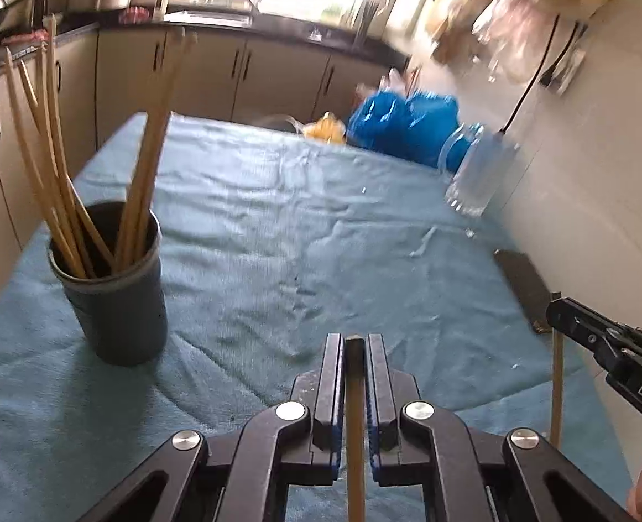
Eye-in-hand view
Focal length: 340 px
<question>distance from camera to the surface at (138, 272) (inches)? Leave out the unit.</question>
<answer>7.2</answer>
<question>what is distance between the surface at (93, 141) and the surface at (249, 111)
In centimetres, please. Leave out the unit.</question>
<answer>83.7</answer>
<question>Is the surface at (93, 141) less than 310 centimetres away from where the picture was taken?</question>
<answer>Yep.</answer>
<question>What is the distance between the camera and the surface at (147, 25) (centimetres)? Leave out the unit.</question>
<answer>104.8</answer>
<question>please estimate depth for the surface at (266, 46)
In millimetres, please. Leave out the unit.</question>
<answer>1212</answer>
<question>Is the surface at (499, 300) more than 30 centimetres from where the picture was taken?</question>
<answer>Yep.</answer>
